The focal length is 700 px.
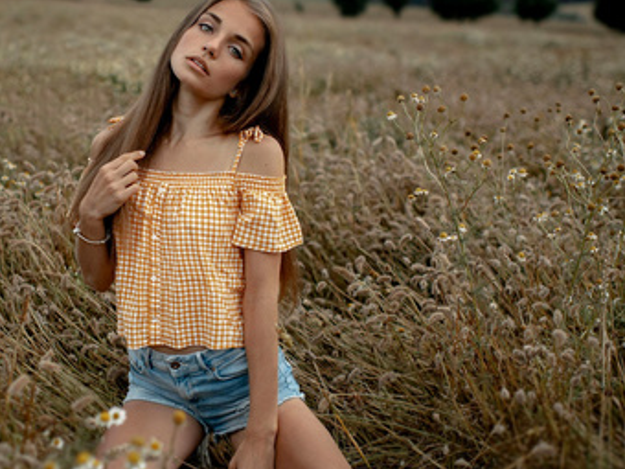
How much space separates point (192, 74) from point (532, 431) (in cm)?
160

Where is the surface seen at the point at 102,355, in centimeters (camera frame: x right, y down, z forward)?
(-101, 58, 329)

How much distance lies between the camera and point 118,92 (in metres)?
7.97

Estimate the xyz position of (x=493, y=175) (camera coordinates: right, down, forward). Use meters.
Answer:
(1.01, -0.34, 4.17)

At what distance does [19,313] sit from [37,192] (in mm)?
1260

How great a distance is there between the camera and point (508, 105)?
26.2 feet

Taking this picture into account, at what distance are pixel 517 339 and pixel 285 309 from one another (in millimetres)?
1143

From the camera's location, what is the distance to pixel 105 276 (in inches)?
109

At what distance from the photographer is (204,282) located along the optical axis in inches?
99.6

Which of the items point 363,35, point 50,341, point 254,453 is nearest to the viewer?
point 254,453

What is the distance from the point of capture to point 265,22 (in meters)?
2.60

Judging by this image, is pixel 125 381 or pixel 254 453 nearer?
pixel 254 453

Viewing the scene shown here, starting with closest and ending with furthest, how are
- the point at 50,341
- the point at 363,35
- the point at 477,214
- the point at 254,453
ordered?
the point at 254,453, the point at 50,341, the point at 477,214, the point at 363,35

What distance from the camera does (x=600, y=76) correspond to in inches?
546

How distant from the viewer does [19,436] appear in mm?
2004

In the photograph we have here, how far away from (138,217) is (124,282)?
257 millimetres

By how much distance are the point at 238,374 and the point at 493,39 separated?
28.3m

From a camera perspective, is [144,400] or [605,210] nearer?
[144,400]

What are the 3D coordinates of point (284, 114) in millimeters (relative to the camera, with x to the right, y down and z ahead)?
(-113, -459, 2699)

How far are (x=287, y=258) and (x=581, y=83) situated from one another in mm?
10813

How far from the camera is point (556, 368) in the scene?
261 centimetres

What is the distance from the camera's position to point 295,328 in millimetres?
3526

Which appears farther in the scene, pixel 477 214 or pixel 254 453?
pixel 477 214
